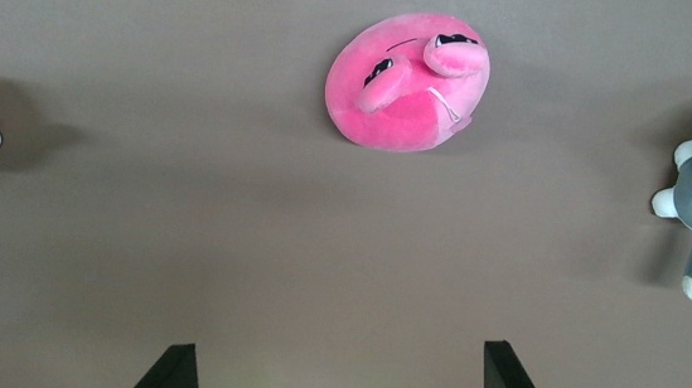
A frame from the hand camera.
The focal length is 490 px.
the toy @ [405, 87] lateral side relative to the gripper - right
the toy @ [405, 87] forward distance from tips along the tool axis - 35.5 cm
gripper line to the toy @ [405, 87], vertical (wrist cam) - up: 10.7 cm
